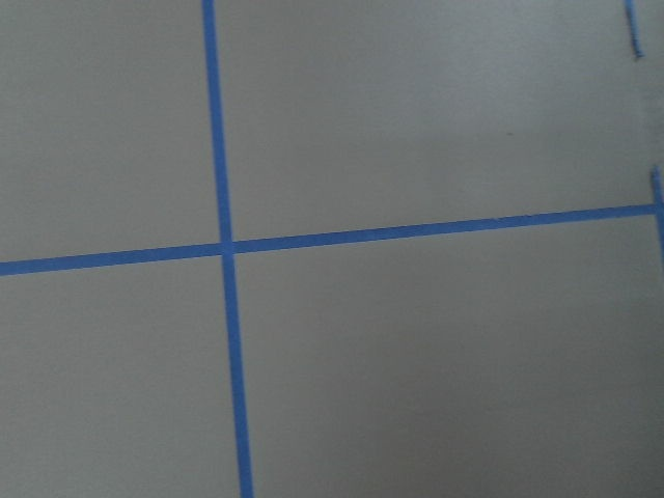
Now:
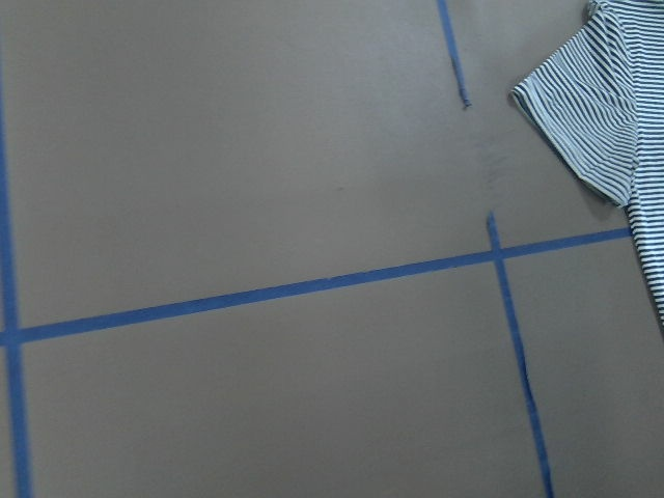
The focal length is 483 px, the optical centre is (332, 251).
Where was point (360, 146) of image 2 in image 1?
[531, 93]
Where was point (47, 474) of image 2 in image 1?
[252, 366]
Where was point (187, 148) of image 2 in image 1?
[373, 89]
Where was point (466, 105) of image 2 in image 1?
[638, 56]
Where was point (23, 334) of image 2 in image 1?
[235, 246]
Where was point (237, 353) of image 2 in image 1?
[411, 279]
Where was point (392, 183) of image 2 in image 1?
[561, 130]
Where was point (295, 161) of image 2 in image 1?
[469, 105]
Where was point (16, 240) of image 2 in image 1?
[229, 164]
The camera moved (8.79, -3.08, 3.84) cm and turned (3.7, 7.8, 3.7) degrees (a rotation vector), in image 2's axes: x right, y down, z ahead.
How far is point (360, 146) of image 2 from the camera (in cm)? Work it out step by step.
Match in image 1: (531, 93)
Lens distortion: small
Corrected for the turn = (531, 93) rotated by (-3.7, -7.8, -3.7) degrees = (446, 123)
Shift in x = 446 - 360 = 86 px
Pixels from centre = 446 - 332 = 114 px
Depth = (focal length × move right - pixels from centre × move ahead) / shift = (483 × 8.79 - 114 × 3.84) / 86 = (4245.57 - 437.76) / 86 = 3807.81 / 86 = 44.3 cm
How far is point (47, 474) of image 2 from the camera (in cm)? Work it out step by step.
Match in image 1: (252, 366)
Lens distortion: small
Corrected for the turn = (252, 366) rotated by (-3.7, -7.8, -3.7) degrees = (189, 411)
Shift in x = 189 - 47 = 142 px
Pixels from centre = 189 - 332 = -143 px
Depth = (focal length × move right - pixels from centre × move ahead) / shift = (483 × 8.79 - (-143) × 3.84) / 142 = (4245.57 - (-549.12)) / 142 = 4794.69 / 142 = 33.8 cm
